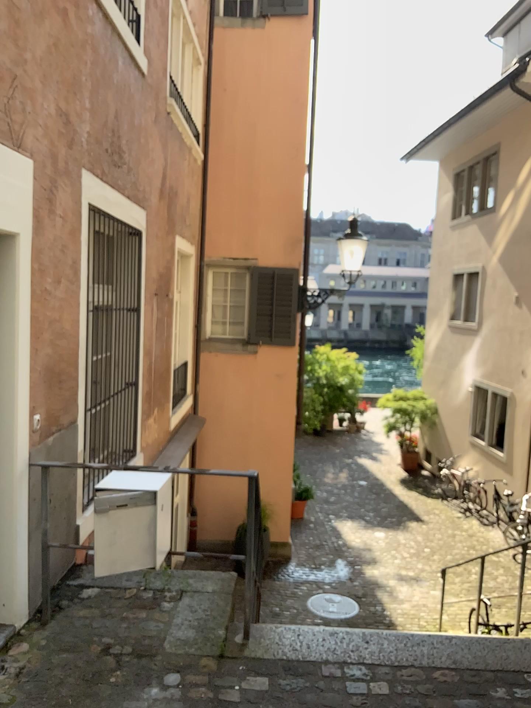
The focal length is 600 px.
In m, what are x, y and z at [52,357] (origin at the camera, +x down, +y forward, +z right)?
(0.03, 3.43, -1.23)

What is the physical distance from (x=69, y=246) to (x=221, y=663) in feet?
8.06

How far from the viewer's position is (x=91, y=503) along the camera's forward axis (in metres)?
2.77

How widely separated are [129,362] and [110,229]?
1.09 m

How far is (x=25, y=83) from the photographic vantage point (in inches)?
114

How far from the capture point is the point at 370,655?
3.04m

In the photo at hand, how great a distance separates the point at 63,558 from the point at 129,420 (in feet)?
4.61

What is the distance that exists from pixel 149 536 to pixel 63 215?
6.26 ft

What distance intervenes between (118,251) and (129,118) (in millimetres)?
1083

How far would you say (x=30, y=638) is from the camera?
307 centimetres

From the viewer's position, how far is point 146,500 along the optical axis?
9.33 ft

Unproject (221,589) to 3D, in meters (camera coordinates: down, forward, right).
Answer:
(1.44, 3.62, -0.28)

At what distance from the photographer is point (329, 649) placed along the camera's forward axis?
3.08 meters

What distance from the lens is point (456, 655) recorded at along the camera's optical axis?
3082 millimetres

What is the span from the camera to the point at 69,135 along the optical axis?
352 centimetres

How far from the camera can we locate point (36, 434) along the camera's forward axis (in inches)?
128

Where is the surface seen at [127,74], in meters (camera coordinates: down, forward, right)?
(-2.18, 4.70, -1.10)
